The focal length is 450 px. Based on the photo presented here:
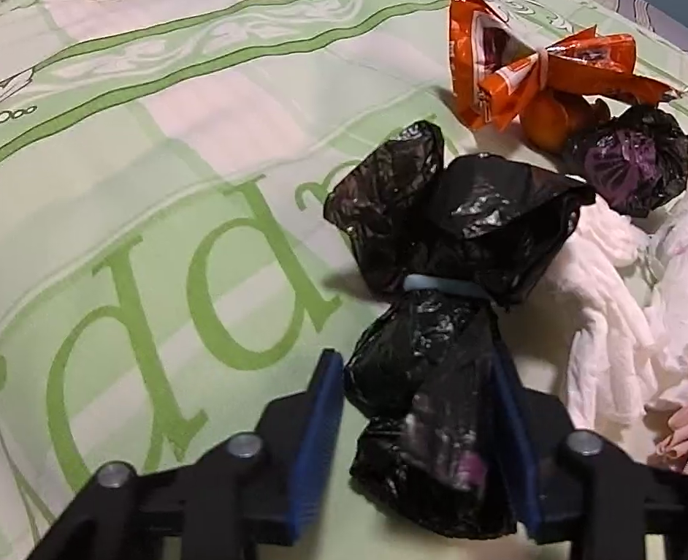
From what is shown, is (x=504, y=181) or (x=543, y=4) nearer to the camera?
(x=504, y=181)

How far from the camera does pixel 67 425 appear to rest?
104 mm

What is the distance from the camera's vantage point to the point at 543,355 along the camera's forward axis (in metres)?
0.14

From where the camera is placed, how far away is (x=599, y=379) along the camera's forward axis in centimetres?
11.3

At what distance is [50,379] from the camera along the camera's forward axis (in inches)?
4.33

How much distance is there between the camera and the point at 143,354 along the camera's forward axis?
0.12 meters

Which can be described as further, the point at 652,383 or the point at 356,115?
the point at 356,115

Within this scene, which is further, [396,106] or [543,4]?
[543,4]

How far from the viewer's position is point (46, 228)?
0.14 m

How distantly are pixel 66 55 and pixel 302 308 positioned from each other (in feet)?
0.77

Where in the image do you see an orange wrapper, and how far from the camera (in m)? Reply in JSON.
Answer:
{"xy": [515, 66], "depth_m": 0.203}

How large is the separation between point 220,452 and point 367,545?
52 mm

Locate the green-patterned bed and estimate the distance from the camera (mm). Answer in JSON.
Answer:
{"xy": [120, 161], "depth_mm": 168}

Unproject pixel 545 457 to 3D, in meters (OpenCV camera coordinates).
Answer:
(0.036, 0.034, 0.072)

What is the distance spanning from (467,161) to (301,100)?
13.3cm

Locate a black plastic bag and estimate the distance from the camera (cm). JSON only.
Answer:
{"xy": [486, 220], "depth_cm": 11.0}

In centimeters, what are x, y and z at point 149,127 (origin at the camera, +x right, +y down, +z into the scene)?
(-9.2, -6.7, 18.5)

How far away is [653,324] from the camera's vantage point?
0.13 metres

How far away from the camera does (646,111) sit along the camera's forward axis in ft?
0.62

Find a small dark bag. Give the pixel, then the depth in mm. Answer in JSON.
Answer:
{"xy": [632, 165], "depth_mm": 181}
